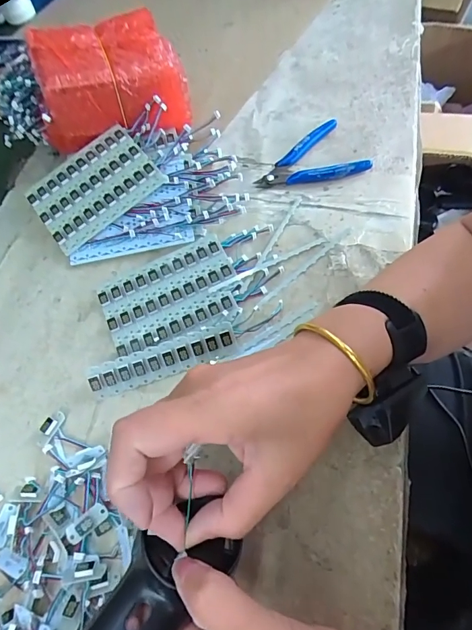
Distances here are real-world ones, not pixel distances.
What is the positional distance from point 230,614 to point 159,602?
0.167ft

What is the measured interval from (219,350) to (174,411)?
16.6cm

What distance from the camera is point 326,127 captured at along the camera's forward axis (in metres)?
0.456

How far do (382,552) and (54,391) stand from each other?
0.287 m

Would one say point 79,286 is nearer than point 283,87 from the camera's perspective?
Yes

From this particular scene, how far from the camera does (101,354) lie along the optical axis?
0.369 m

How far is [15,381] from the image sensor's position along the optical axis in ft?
1.187

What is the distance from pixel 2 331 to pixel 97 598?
24.7 centimetres

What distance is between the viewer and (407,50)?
0.523 m

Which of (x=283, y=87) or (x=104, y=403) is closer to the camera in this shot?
(x=104, y=403)

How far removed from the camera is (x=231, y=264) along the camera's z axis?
392 millimetres

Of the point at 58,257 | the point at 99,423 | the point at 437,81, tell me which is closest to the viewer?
the point at 99,423

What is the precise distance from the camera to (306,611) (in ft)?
0.887

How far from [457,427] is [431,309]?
0.563ft

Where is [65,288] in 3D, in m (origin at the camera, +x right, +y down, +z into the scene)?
(-0.168, -0.026, 0.405)

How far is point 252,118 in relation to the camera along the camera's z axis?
19.44 inches

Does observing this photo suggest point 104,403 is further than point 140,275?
No

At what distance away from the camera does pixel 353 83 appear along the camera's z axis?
0.501 m

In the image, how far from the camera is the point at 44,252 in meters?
0.424

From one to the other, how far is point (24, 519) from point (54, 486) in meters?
0.029

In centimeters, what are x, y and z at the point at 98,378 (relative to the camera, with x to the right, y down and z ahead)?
(-11.5, 5.3, 34.2)

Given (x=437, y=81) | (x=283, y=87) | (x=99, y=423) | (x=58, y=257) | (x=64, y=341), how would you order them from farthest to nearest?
(x=437, y=81)
(x=283, y=87)
(x=58, y=257)
(x=64, y=341)
(x=99, y=423)

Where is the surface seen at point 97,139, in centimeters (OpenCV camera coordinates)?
(-15.1, -19.1, 44.7)
